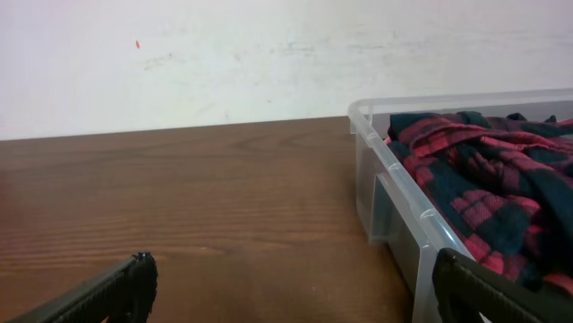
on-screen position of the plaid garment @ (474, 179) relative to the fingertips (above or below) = Above
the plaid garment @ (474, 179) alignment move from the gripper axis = Right by 136 mm, then down by 31 mm
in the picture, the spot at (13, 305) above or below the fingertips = Below
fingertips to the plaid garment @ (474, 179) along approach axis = 112 mm
